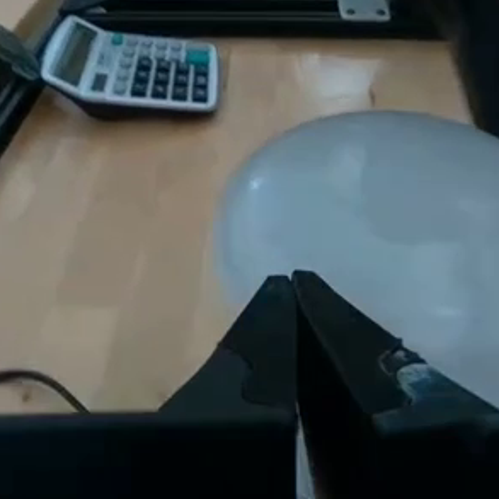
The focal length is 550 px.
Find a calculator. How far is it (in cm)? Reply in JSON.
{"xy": [121, 72], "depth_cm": 46.6}
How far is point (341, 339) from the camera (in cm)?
7.7
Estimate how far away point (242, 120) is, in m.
0.458
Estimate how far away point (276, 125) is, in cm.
45.1
